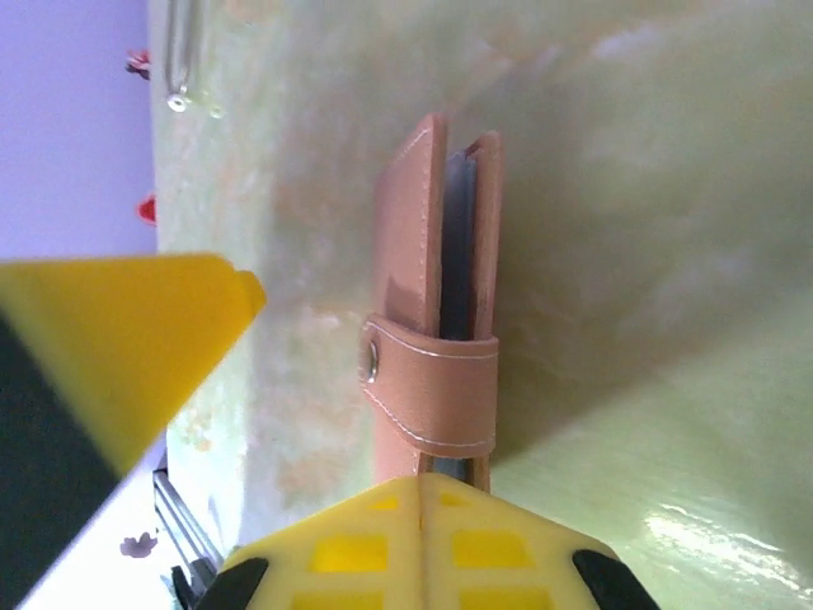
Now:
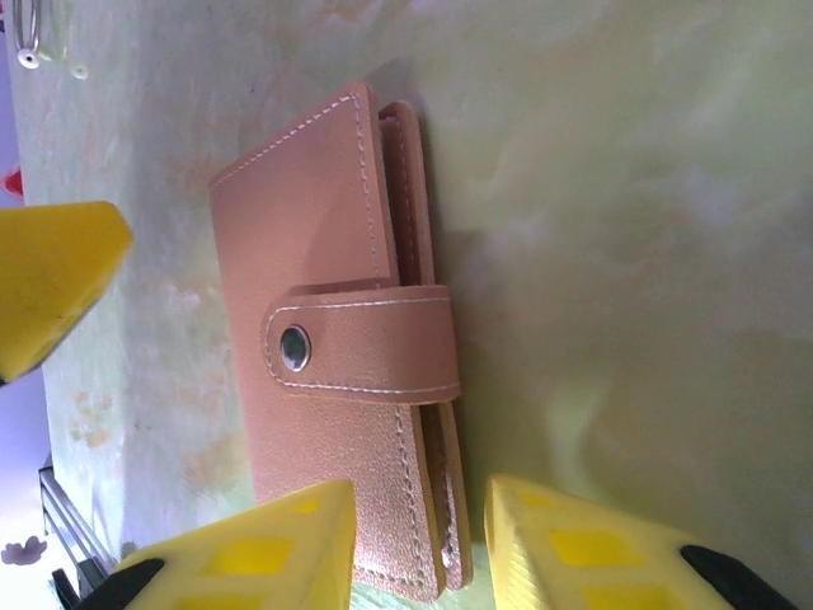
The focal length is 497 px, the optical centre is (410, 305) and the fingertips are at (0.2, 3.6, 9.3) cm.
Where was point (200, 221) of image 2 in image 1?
[342, 249]
